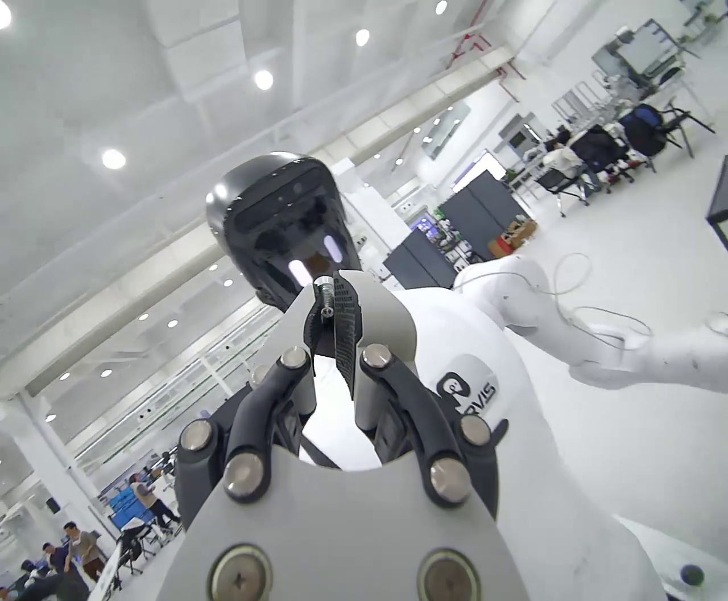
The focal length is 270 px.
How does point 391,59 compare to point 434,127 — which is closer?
point 391,59

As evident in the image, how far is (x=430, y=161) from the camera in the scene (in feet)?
20.52

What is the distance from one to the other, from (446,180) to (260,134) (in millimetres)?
4148

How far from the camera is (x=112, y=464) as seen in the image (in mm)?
5034

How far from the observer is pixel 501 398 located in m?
0.28

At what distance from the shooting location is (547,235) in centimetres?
387.9

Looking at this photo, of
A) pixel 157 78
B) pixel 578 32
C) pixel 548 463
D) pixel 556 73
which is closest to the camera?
pixel 548 463

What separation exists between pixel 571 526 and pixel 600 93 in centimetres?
664.1

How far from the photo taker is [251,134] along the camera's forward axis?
13.212 feet

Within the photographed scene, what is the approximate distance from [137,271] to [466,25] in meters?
7.34

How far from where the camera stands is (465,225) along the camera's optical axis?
12.866 ft

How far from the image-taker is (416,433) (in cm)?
6.7

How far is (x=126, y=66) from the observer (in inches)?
95.04

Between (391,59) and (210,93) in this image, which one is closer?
(210,93)

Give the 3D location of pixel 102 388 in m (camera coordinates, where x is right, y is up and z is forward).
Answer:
(-4.977, -1.953, 5.373)

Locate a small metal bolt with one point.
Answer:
(324, 296)

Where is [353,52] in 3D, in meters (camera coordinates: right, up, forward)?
(0.076, 3.583, 3.885)

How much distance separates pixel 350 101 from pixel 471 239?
3.23 meters
